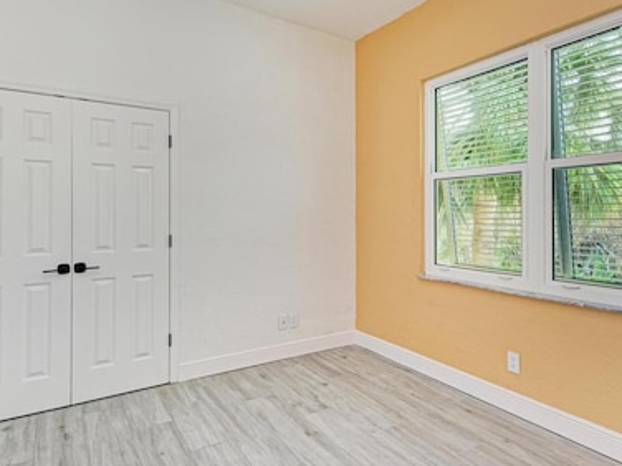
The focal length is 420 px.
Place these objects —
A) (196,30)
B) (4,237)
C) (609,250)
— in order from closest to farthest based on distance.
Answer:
(609,250) → (4,237) → (196,30)

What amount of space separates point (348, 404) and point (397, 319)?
98 cm

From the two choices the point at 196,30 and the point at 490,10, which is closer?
the point at 490,10

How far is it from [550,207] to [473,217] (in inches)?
24.6

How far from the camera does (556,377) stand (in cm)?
237

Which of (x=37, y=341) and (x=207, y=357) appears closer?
(x=37, y=341)

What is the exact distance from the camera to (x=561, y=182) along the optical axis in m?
2.40

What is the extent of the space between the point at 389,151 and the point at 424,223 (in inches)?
29.5

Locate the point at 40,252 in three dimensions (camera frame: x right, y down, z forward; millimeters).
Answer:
(-1694, 110, 2731)

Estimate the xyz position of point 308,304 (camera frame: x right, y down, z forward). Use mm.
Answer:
(-10, 635, 3804)

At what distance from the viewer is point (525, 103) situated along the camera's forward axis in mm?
2575

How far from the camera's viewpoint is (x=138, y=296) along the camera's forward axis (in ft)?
9.99

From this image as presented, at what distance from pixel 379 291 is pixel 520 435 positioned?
1635 millimetres

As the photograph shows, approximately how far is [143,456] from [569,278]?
254 centimetres

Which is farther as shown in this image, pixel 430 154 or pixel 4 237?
pixel 430 154

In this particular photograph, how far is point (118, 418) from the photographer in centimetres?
269

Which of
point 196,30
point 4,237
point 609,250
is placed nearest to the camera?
point 609,250

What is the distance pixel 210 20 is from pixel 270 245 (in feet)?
6.09

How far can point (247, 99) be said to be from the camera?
3415mm

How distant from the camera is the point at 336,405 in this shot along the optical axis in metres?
2.80

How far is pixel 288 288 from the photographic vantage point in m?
3.69

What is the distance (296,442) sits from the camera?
7.84ft

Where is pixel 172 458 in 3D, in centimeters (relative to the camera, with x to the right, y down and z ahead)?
(-70, 115, 226)
